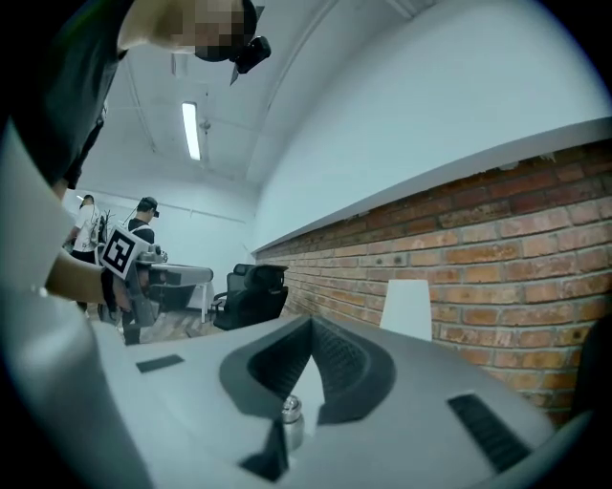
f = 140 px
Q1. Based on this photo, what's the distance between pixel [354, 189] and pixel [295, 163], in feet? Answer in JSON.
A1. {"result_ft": 3.6}

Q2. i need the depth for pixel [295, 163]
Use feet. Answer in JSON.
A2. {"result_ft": 4.7}

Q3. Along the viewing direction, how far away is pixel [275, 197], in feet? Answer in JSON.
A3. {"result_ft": 6.2}

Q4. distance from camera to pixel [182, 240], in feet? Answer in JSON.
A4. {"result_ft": 8.1}

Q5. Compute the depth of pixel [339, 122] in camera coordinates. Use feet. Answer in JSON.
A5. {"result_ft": 2.6}

